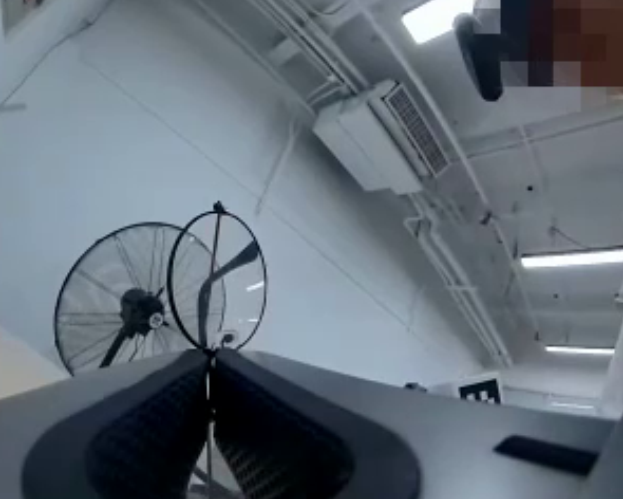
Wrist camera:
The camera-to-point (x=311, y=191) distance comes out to 2.8 m.
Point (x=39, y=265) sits 1.3 m from the camera.
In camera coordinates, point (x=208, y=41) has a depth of 2.0 m.
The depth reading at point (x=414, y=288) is 4.1 m.
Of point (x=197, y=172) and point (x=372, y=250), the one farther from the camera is point (x=372, y=250).
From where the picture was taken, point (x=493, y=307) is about 5.3 m away.
